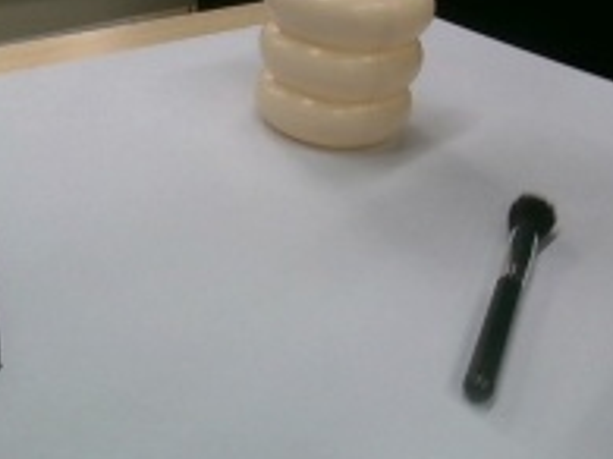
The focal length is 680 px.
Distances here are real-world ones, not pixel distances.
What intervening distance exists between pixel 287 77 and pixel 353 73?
41 mm

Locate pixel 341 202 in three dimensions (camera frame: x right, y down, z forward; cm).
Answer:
(1.8, -1.5, 37.8)

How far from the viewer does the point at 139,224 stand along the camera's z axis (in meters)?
0.334

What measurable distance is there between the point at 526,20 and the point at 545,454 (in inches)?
36.58

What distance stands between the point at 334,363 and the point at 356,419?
0.090ft

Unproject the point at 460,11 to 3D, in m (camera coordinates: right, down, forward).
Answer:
(0.251, -0.361, 1.131)

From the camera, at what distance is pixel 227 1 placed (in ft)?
5.046

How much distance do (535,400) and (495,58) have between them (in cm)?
40.1

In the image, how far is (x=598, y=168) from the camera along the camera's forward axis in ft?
1.486

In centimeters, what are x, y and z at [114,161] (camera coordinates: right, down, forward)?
(-11.0, -3.9, 38.1)

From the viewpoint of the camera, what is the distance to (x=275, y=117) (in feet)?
1.395

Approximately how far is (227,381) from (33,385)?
0.072m

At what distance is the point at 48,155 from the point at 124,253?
10.2 centimetres

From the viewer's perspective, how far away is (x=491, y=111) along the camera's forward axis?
509mm

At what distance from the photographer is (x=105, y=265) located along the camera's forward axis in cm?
30.5

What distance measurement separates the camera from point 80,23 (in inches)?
65.66

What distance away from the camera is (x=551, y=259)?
360mm

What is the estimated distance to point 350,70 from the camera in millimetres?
392

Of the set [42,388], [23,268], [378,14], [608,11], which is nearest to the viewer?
[42,388]

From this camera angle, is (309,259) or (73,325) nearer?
(73,325)

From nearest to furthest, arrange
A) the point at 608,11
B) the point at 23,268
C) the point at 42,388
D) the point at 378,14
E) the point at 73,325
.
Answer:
1. the point at 42,388
2. the point at 73,325
3. the point at 23,268
4. the point at 378,14
5. the point at 608,11

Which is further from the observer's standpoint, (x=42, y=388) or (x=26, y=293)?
(x=26, y=293)
